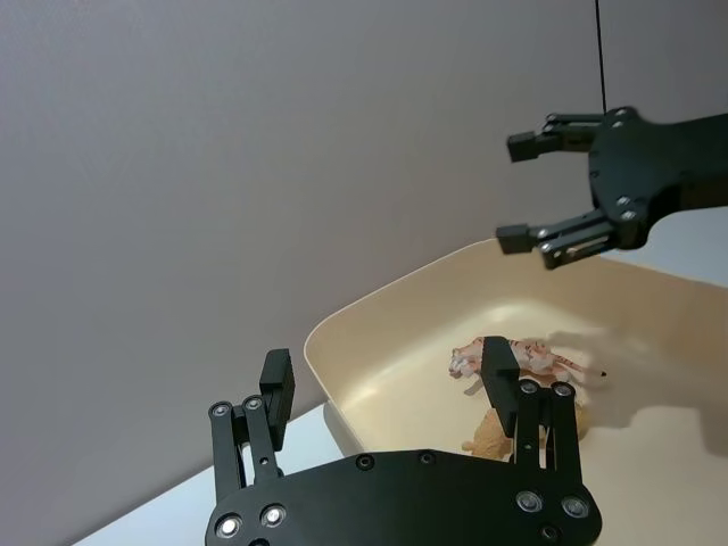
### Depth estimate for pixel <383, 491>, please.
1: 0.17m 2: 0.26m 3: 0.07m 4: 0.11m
4: 0.11m

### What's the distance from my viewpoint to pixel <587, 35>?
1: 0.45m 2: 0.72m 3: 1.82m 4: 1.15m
1: 0.45m

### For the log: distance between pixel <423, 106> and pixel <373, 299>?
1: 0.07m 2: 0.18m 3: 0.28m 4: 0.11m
2: 0.18m

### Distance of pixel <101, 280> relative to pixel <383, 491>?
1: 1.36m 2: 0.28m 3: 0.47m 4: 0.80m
2: 0.28m

